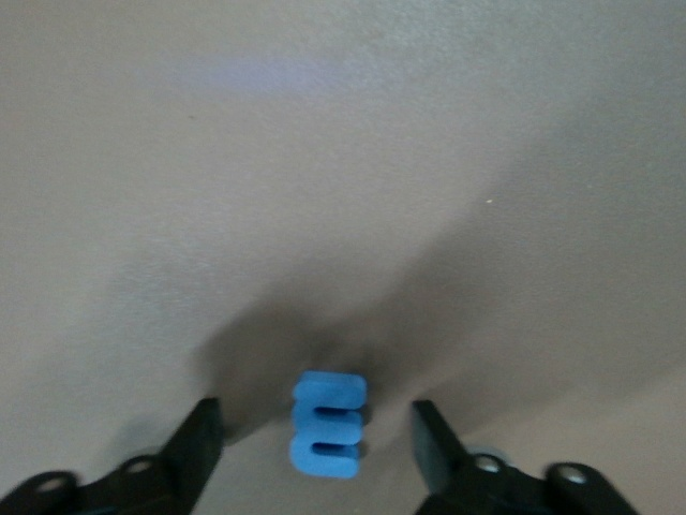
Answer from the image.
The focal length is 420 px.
Q1. Estimate the camera's range to the spot at pixel 208,383. Use millimeters.
A1. 147mm

Q2. For this image, determine the depth of the blue letter at pixel 327,423. Use millimeters.
A2. 138mm

Q3. Depth to the spot at pixel 462,475, please. Use millimeters.
A3. 102mm

Q4. What distance is the spot at pixel 546,155 from the camera at (millimeters)?
A4. 126mm

Q5. Which is further off, the spot at pixel 268,58 or the spot at pixel 660,425?
A5. The spot at pixel 660,425

